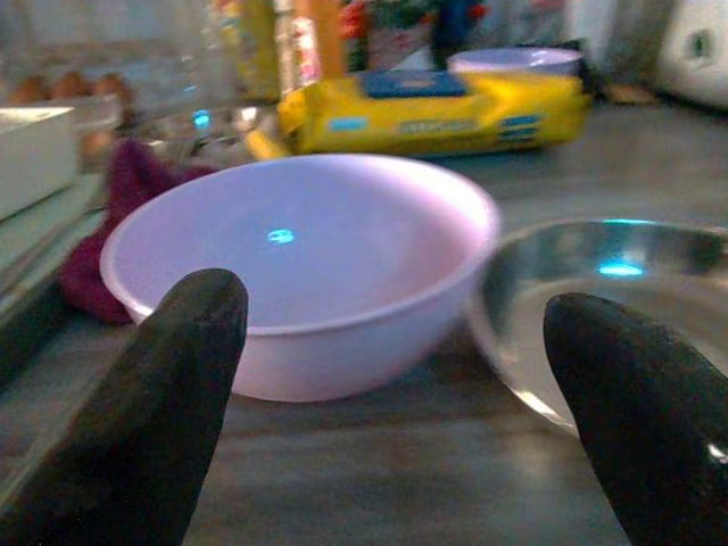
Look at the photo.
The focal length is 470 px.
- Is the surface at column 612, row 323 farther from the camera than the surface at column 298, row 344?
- No
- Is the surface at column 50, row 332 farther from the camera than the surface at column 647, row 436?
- Yes
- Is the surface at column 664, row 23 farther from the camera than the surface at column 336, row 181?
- Yes
